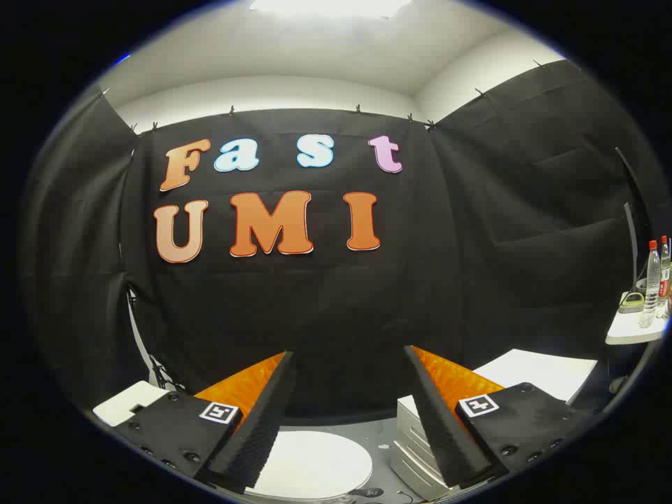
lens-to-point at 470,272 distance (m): 1.136
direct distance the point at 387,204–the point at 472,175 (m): 0.602
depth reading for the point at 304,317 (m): 1.059
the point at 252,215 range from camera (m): 1.070
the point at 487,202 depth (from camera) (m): 1.053
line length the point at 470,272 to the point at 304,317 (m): 0.949
